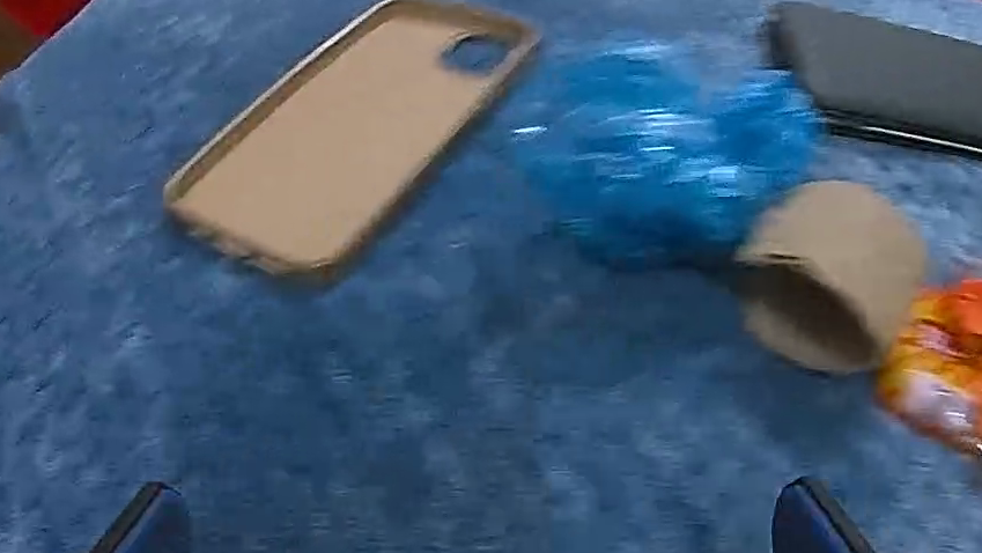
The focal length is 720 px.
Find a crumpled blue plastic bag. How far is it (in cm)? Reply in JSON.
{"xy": [664, 156], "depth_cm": 18.1}
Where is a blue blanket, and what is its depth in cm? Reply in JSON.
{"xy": [363, 480], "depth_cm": 16.4}
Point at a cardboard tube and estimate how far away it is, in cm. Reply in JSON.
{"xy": [832, 278], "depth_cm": 16.5}
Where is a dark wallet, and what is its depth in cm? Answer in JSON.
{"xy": [918, 87], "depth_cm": 25.7}
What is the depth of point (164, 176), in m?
0.233
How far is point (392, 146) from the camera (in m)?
0.239
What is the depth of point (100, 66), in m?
0.283
